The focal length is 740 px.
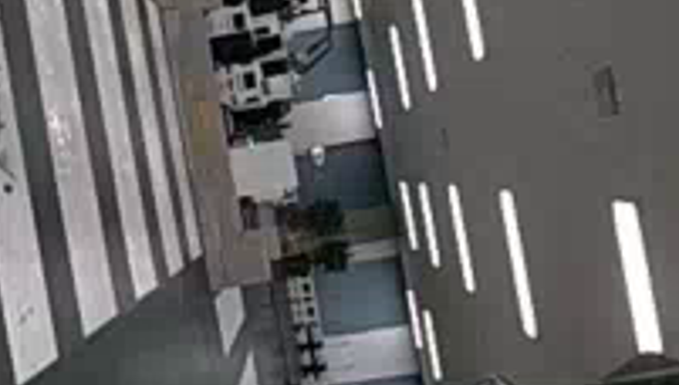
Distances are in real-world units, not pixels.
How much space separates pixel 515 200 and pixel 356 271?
9.125 m

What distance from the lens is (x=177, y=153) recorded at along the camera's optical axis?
597.8 centimetres

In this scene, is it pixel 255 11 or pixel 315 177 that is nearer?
pixel 255 11

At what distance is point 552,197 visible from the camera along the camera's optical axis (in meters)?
5.433

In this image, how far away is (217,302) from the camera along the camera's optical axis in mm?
6844

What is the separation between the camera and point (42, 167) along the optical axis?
2.894 meters

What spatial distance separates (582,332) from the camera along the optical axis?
5.303 meters

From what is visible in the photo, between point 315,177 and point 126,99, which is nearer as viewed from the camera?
point 126,99

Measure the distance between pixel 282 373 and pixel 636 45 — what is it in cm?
914.4

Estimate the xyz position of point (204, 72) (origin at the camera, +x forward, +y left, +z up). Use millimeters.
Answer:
(7604, 1423, 1265)

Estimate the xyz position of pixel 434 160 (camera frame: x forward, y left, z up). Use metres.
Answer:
(9.668, -1.152, 0.411)

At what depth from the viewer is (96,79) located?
3.907 metres

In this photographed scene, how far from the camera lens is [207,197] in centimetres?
687.1

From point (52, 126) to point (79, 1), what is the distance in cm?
110.7

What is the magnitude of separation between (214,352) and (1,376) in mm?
3967

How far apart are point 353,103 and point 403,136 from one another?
3502 mm

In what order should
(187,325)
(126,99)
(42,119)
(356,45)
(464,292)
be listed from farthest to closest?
(356,45) > (464,292) > (187,325) > (126,99) > (42,119)

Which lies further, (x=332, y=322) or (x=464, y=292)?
(x=332, y=322)

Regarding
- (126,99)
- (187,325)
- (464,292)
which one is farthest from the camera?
(464,292)

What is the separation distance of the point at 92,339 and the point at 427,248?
8822 millimetres

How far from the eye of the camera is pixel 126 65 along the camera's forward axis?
185.66 inches

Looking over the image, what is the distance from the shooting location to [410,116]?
1086.3 centimetres

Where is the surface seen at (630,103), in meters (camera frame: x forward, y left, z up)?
(3.920, -1.404, 0.445)
